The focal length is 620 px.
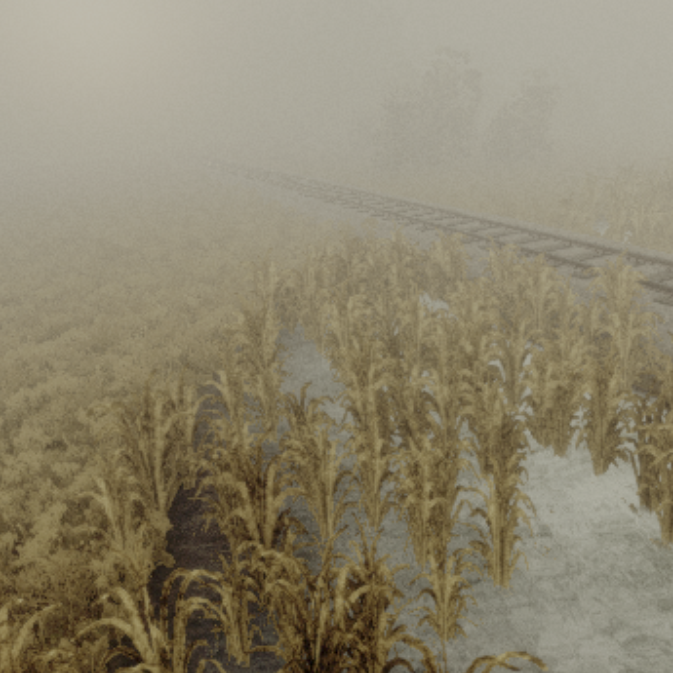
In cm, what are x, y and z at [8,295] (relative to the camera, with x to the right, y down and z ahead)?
(-905, -127, 1834)

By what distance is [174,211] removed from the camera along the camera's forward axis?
106ft

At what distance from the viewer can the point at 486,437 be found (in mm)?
8391

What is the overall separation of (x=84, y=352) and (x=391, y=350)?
711 centimetres

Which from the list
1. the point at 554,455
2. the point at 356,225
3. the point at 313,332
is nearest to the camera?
the point at 554,455

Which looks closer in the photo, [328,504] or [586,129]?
[328,504]

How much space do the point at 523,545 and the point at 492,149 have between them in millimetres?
33695

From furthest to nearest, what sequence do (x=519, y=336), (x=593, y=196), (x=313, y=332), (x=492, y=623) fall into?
(x=593, y=196) > (x=313, y=332) > (x=519, y=336) > (x=492, y=623)

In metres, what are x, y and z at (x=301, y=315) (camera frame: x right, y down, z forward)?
(-0.67, -0.51, 13.01)

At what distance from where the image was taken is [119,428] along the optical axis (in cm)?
789

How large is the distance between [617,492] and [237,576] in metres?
4.96

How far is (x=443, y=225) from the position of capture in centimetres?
1970

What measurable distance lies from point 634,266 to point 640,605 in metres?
9.90

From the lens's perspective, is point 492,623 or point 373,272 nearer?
point 492,623

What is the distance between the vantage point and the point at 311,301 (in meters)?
12.8

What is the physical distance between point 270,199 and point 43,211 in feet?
42.9

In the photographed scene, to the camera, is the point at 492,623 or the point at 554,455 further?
the point at 554,455

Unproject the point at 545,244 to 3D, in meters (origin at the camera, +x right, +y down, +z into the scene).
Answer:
(5.97, -2.65, 17.08)

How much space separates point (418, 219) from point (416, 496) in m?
15.7

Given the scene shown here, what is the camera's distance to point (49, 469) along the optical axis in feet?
31.9
